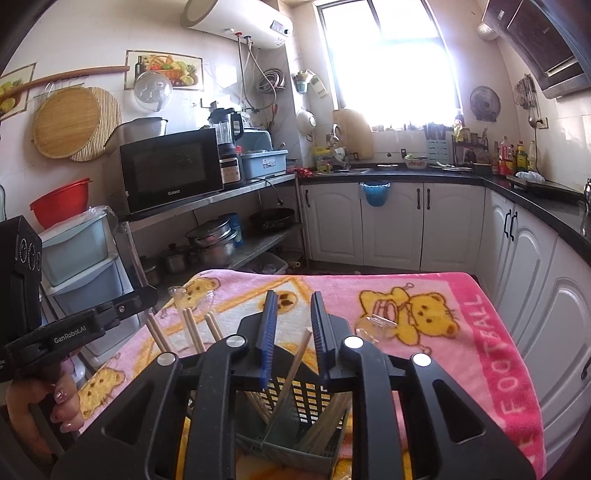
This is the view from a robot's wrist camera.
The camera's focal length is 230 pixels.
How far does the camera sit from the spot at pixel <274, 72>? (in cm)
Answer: Approximately 145.5 centimetres.
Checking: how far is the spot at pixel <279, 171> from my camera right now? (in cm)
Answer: Somewhere near 145.6 centimetres.
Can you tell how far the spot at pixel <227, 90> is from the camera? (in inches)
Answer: Looks like 53.1 inches.
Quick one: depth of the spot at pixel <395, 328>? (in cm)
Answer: It's about 36.7 centimetres away.
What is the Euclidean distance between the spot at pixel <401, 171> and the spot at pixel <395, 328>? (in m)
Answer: That's roughly 1.240 metres.
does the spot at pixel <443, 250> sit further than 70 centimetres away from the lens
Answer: Yes
